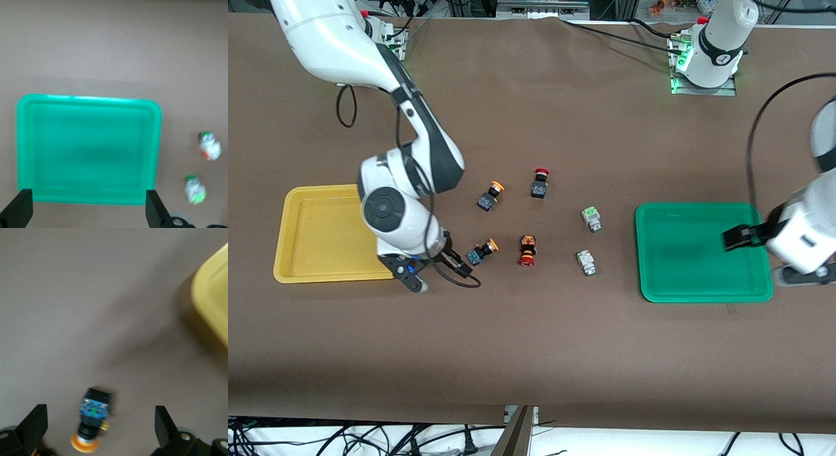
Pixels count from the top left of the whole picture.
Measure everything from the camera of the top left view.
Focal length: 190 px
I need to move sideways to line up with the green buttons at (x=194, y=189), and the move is 0.25 meters right.
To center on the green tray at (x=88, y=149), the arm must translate left.
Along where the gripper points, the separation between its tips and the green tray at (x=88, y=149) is 0.32 meters.
